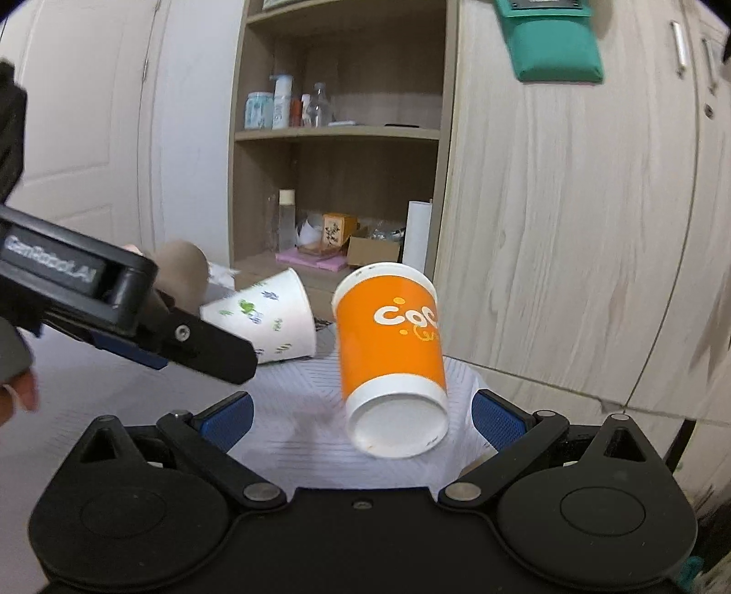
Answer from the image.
Please tell me whether the wooden cabinet doors at (571, 229) or the point at (492, 301) is farther from the camera. Tell me briefly.
The point at (492, 301), by depth.
Give the depth of the orange cup at (393, 352) relative to the camera. Measure in m. Tell me briefly.
Looks like 0.194 metres.
Please verify whether the lens is less than 1.2 metres from the open shelf at (338, 133). (yes/no)
yes
what is distance between the open shelf at (338, 133) and the wooden cabinet doors at (571, 229)
Measure in m. Answer in a sentence.
I'd say 0.432 metres.
How far does the camera sit from the point at (395, 357), in m? Answer in a sentence.
Its depth is about 0.190 metres.
Depth check: which is nearer the camera, the point at (300, 453) or the point at (247, 147)? Answer in a sentence.
The point at (300, 453) is nearer the lens.
Give me the range from the camera to the point at (646, 308). Measure in m. Answer in a sentence.
The point at (646, 308) sits about 0.380 metres away.
